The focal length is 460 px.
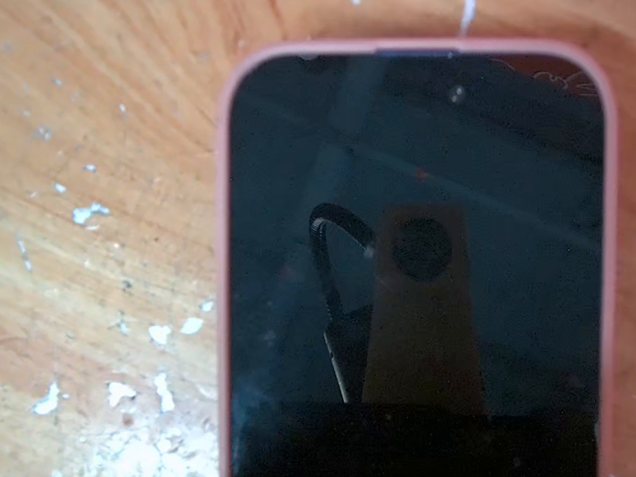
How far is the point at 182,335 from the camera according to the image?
122 millimetres

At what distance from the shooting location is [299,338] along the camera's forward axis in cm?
9.1

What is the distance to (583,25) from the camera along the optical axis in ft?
0.336

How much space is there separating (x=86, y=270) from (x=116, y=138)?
0.031 meters

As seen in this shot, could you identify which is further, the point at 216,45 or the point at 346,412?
the point at 216,45

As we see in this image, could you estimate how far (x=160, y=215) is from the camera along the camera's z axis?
0.124 meters

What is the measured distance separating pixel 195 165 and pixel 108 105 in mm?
26

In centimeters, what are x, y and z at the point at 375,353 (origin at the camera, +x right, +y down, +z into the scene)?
(1.1, 2.1, 8.7)

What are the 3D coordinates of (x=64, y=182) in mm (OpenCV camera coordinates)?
(-60, -12, 130)

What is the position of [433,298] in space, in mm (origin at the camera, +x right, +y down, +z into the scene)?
(22, 11, 85)

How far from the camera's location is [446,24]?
110mm

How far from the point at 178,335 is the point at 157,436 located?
0.95 inches

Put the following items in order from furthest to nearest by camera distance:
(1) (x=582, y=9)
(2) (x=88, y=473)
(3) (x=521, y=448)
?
(2) (x=88, y=473)
(1) (x=582, y=9)
(3) (x=521, y=448)

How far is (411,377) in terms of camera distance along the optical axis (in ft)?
0.279

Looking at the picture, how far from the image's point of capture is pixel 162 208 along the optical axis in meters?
0.124

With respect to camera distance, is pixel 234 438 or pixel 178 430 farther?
pixel 178 430

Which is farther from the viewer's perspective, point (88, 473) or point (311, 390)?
point (88, 473)

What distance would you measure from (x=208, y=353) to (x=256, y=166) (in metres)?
0.050

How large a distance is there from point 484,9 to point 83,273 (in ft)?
0.378

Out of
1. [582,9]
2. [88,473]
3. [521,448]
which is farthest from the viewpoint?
[88,473]

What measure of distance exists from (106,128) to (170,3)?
3.2 cm

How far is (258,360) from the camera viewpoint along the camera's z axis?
0.303 ft

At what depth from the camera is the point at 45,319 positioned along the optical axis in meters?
0.130
